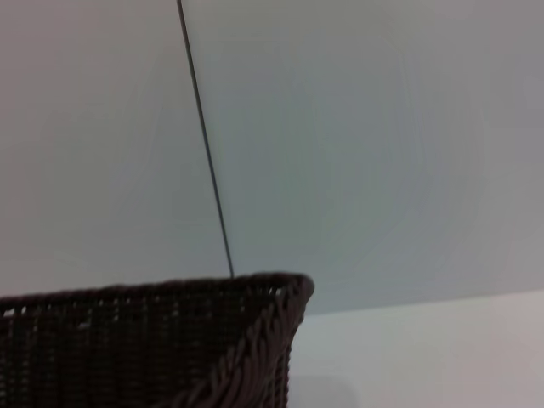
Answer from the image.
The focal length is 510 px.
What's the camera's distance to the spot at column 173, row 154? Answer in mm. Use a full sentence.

The distance between the lens and the spot at column 173, row 154 is 562 mm.

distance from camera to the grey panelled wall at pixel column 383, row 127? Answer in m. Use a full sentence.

Along the camera's viewing axis, the grey panelled wall at pixel column 383, row 127 is 0.529 m out.

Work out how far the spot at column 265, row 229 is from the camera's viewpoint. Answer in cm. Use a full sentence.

From where the picture was taken, the spot at column 265, row 229 is about 60.1 cm away.

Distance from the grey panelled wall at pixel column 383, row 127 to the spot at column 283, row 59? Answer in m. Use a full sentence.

The segment joining the spot at column 283, row 59 and the grey panelled wall at pixel column 383, row 127 has a length of 0.124 m.

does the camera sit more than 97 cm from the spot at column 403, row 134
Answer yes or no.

no

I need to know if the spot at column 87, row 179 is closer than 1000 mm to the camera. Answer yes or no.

yes

